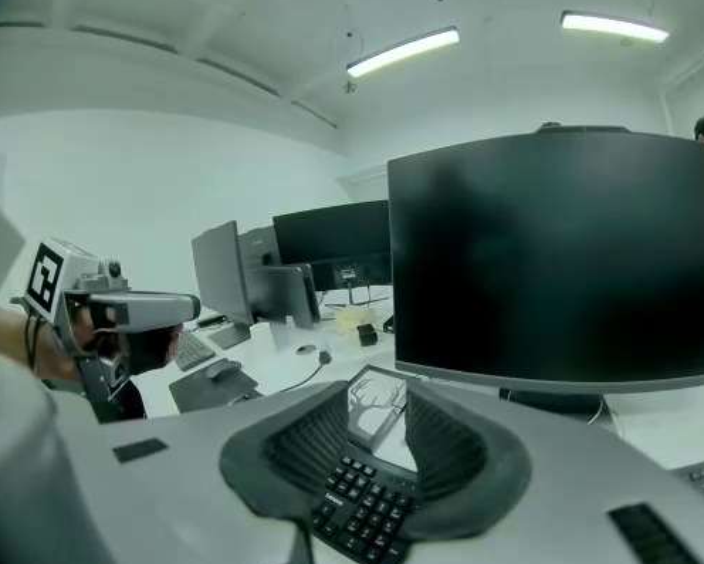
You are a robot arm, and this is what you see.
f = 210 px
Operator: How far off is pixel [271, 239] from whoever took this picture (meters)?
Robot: About 1.103 m.
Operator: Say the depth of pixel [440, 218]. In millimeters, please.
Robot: About 251 mm.
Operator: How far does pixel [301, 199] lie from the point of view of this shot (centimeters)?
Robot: About 277.0 cm.
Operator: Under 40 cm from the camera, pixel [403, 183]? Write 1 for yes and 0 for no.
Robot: 1
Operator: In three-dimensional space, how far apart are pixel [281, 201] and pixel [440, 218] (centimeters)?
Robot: About 263.8 cm.
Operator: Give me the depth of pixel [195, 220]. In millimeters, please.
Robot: About 1749 mm.
